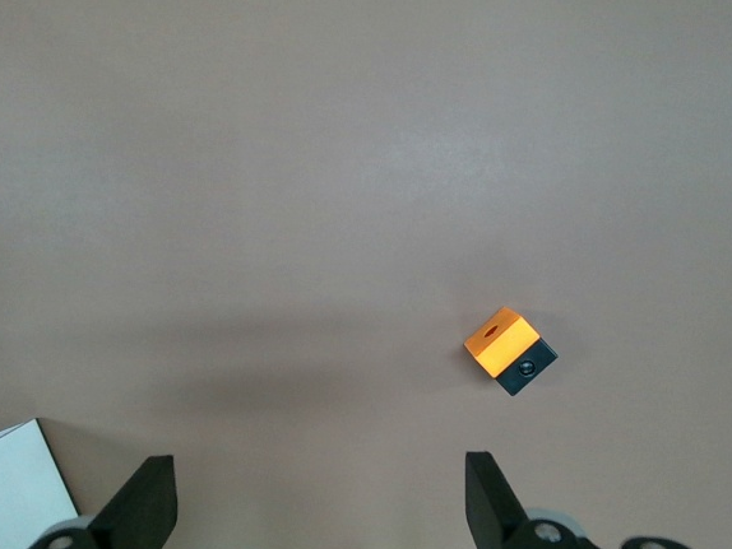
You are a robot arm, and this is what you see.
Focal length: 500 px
measured depth of pixel (636,217): 62 centimetres.
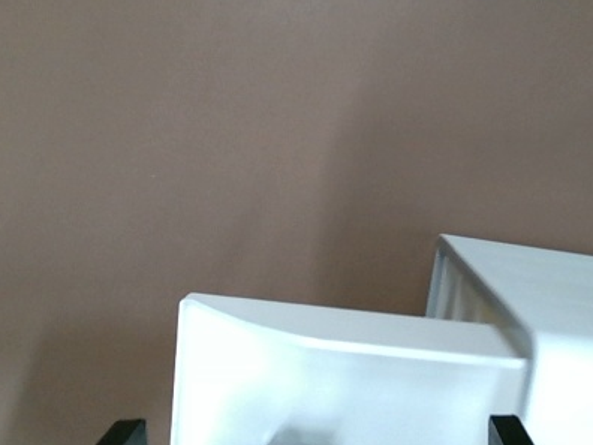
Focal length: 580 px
measured depth of pixel (50,215): 56 centimetres.
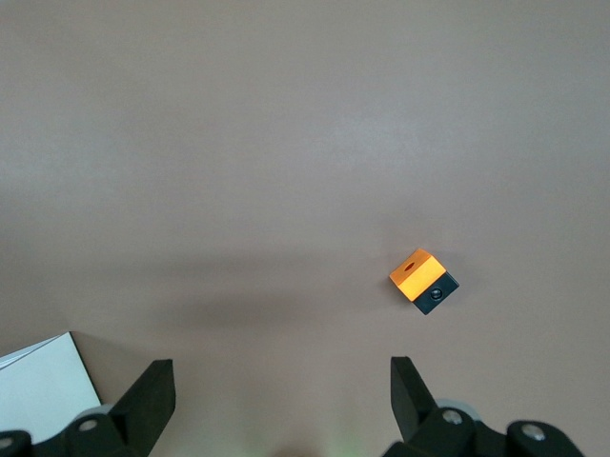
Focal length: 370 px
measured depth of pixel (468,242): 63 centimetres.
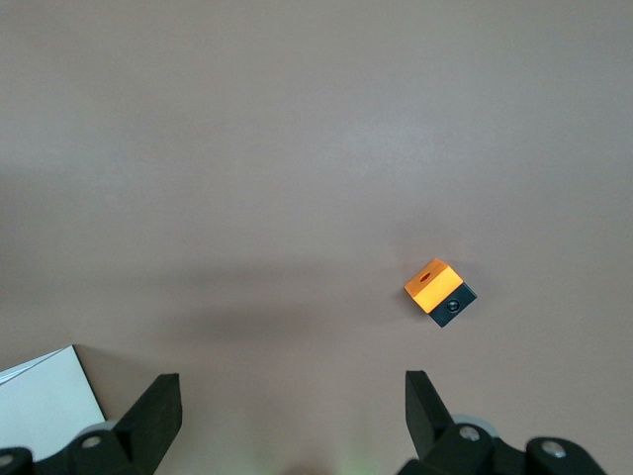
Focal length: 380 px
measured depth of pixel (378,319): 65 centimetres.
